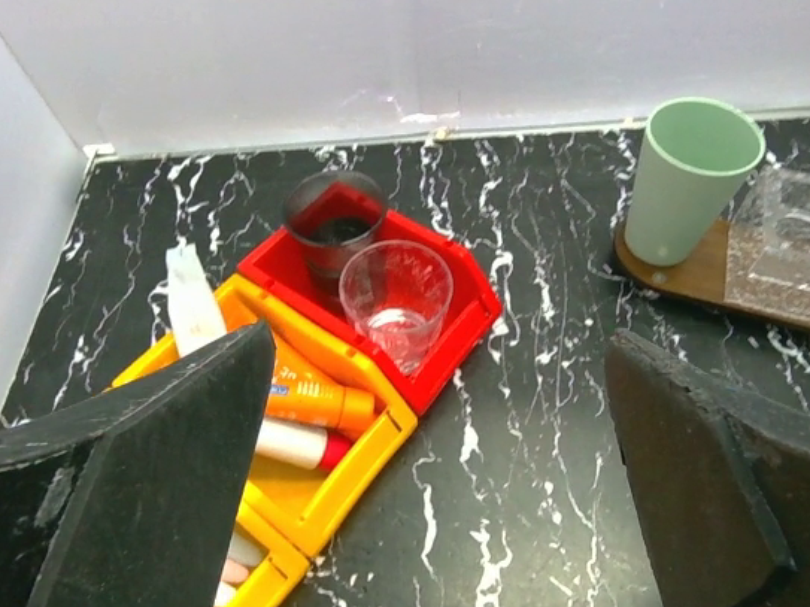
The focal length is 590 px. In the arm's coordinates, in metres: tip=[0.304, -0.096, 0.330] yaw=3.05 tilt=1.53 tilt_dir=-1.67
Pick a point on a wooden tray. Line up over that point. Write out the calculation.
Wooden tray: pixel (697, 281)
Going straight down, the gripper lands at: (435, 580)
Error right in the picture ≈ 0.229 m
Error up in the picture ≈ 0.233 m
Picture right, in the arm's axes = (cos(yaw), sin(yaw)) = (cos(3.05), sin(3.05)) = (-0.996, 0.091)
Picture up, in the arm's axes = (-sin(yaw), cos(yaw)) = (-0.091, -0.996)
Move = error right × picture right + error up × picture up = 0.229 × (-0.996, 0.091) + 0.233 × (-0.091, -0.996) = (-0.249, -0.211) m
New position = tip + move = (0.304, -0.096) + (-0.249, -0.211) = (0.055, -0.307) m
Length of the move = √((-0.249)² + (-0.211)²) = 0.326 m
Lined up before the move (within 0.02 m)? 0.326 ≥ 0.02, so no
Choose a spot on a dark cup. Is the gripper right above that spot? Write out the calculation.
Dark cup: pixel (336, 212)
Going straight down, the gripper lands at: (435, 580)
Error right in the picture ≈ -0.088 m
Error up in the picture ≈ 0.271 m
Picture right, in the arm's axes = (cos(yaw), sin(yaw)) = (cos(3.05), sin(3.05)) = (-0.996, 0.091)
Picture up, in the arm's axes = (-sin(yaw), cos(yaw)) = (-0.091, -0.996)
Move = error right × picture right + error up × picture up = -0.088 × (-0.996, 0.091) + 0.271 × (-0.091, -0.996) = (0.063, -0.278) m
New position = tip + move = (0.304, -0.096) + (0.063, -0.278) = (0.367, -0.374) m
Length of the move = √(0.063² + (-0.278)²) = 0.285 m
Lined up (within 0.02 m)? 0.285 ≥ 0.02, so no
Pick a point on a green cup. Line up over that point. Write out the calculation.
Green cup: pixel (700, 152)
Going straight down, the gripper lands at: (435, 580)
Error right in the picture ≈ 0.219 m
Error up in the picture ≈ 0.302 m
Picture right, in the arm's axes = (cos(yaw), sin(yaw)) = (cos(3.05), sin(3.05)) = (-0.996, 0.091)
Picture up, in the arm's axes = (-sin(yaw), cos(yaw)) = (-0.091, -0.996)
Move = error right × picture right + error up × picture up = 0.219 × (-0.996, 0.091) + 0.302 × (-0.091, -0.996) = (-0.246, -0.281) m
New position = tip + move = (0.304, -0.096) + (-0.246, -0.281) = (0.058, -0.377) m
Length of the move = √((-0.246)² + (-0.281)²) = 0.373 m
Lined up before the move (within 0.02 m)? 0.373 ≥ 0.02, so no
